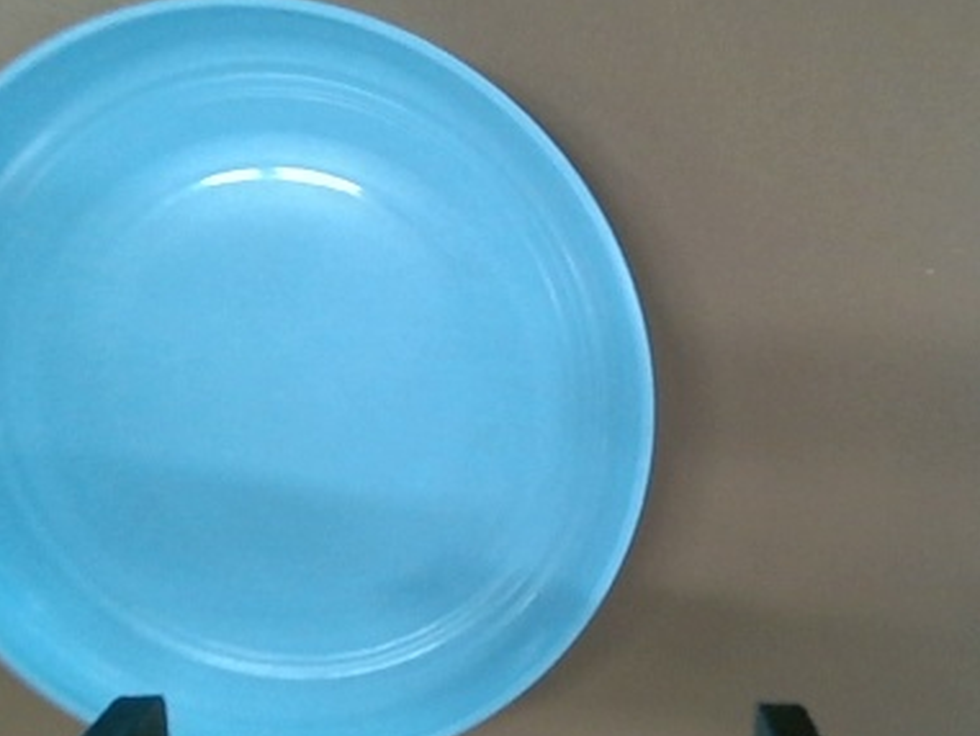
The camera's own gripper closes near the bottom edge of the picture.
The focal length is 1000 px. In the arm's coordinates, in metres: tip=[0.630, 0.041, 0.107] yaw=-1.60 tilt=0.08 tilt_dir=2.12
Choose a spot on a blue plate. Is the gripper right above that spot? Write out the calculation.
Blue plate: at (261, 379)
Where the gripper would land: (516, 530)
Error right in the picture ~ -0.067 m
Error up in the picture ~ 0.040 m
Picture right, in the arm's axes = (cos(yaw), sin(yaw)) = (cos(-1.60), sin(-1.60)) = (-0.029, -1.000)
Picture up, in the arm's axes = (-sin(yaw), cos(yaw)) = (1.000, -0.029)
Move = error right * picture right + error up * picture up = -0.067 * (-0.029, -1.000) + 0.040 * (1.000, -0.029) = (0.042, 0.066) m
Goal = tip + move = (0.630, 0.041) + (0.042, 0.066) = (0.672, 0.107) m
Distance to move = sqrt(0.042**2 + 0.066**2) = 0.078 m
Lined up (within 0.02 m)? 0.078 >= 0.02, so no
